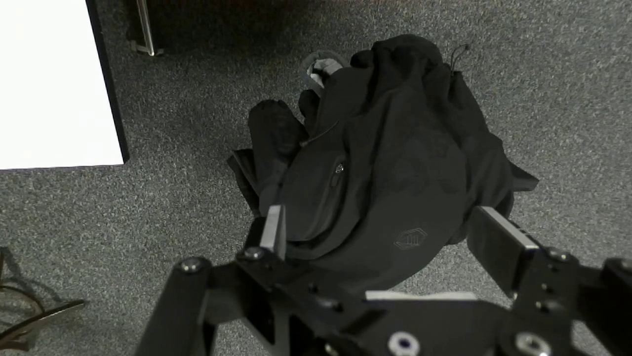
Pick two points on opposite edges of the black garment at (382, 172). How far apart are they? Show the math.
Physical span ≈ 34.4 cm
Opposite edges: (327, 81), (434, 255)
Span in the image = √((434 - 327)² + (255 - 81)²) = 204 px
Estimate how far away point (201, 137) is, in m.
1.23
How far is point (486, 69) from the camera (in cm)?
128.3
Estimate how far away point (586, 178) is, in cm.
158.1
